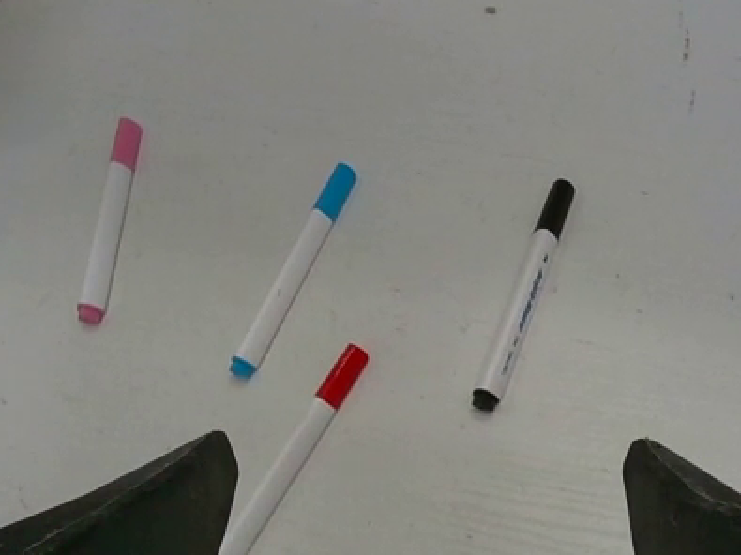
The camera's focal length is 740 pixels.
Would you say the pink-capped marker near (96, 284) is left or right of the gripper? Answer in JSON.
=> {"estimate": "left"}
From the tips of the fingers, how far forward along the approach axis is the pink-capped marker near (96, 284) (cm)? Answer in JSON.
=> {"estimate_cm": 19.7}
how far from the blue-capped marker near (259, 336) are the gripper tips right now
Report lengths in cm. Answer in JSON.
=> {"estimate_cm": 22.7}
